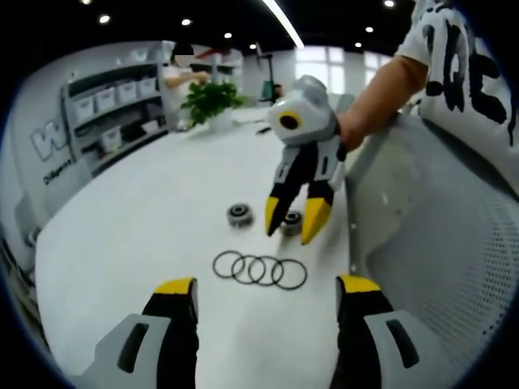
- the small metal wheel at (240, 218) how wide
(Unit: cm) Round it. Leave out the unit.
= 4
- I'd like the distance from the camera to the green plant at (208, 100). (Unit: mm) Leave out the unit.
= 730
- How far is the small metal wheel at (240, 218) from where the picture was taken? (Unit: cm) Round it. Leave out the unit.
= 26
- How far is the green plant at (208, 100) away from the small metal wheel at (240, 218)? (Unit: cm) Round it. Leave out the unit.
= 74
